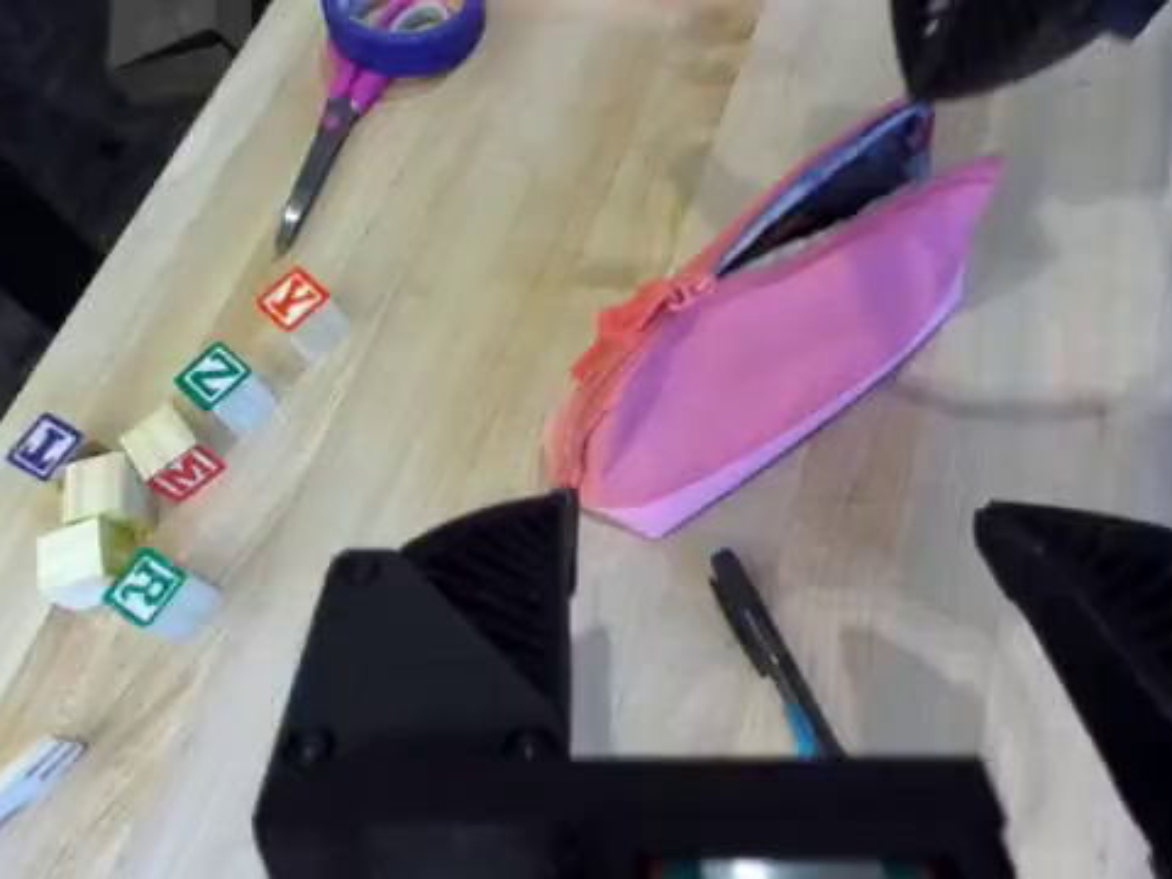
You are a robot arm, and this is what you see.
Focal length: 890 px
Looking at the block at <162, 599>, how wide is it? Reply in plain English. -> The physical width of the block at <162, 599> comes out to 1.1 inches.
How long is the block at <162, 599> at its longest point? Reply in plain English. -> The overall length of the block at <162, 599> works out to 1.6 inches.
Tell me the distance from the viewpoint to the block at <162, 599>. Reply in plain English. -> The distance between the camera and the block at <162, 599> comes out to 15.2 inches.
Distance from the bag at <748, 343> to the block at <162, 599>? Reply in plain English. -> In the real scene, the block at <162, 599> and the bag at <748, 343> are separated by 10.8 inches, point to point.
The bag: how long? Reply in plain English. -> In the real world, the longest dimension of the bag is about 8.7 inches.
